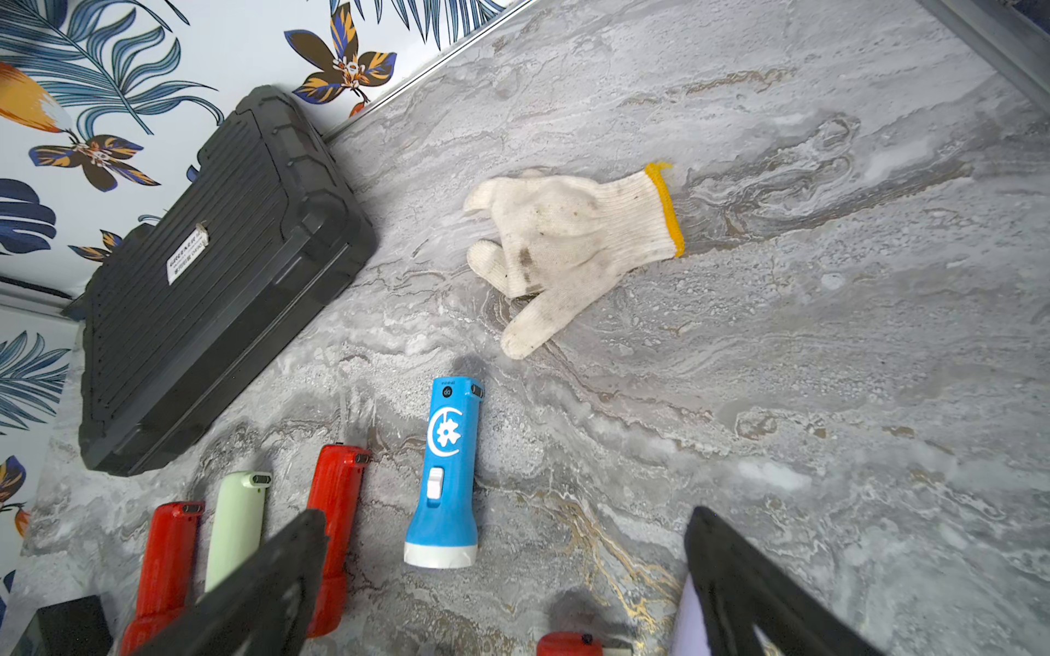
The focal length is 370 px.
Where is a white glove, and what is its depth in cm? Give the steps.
Position in the image: (581, 230)
Edges: (477, 274), (681, 235)
Size in pixels = √((681 - 477)² + (274 - 235)²) = 208 px
True size ≈ 16.3 cm
Distance from the camera = focal length × true size / size in pixels = 370 × 16.3 / 208 = 29.0 cm
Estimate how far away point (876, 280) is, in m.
0.22
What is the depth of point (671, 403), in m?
0.24
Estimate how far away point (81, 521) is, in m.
0.47
